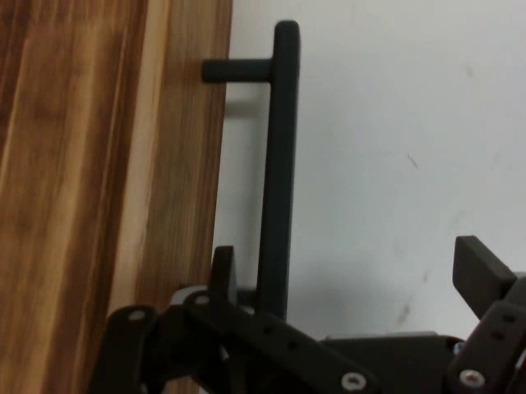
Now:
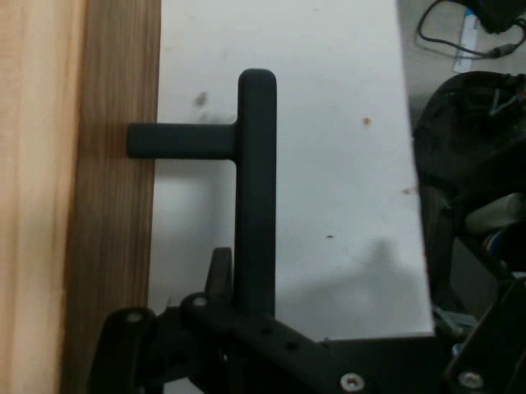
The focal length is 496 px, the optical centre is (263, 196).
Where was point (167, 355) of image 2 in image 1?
moved
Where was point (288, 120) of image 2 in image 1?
out of view
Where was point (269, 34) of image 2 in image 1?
out of view
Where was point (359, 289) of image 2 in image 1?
out of view
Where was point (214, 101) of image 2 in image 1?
out of view
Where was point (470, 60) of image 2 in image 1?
out of view
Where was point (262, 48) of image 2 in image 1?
out of view
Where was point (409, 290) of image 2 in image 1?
out of view
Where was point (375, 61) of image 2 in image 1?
out of view
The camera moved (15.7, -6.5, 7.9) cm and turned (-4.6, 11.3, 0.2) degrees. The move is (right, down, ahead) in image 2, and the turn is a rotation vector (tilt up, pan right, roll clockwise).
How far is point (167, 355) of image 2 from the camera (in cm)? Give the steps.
Same point in image 1: it moved, so can't triangulate
Depth ≈ 12.5 cm
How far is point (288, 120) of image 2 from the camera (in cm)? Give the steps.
Same point in image 1: out of view, so can't triangulate
Depth ≈ 25.5 cm
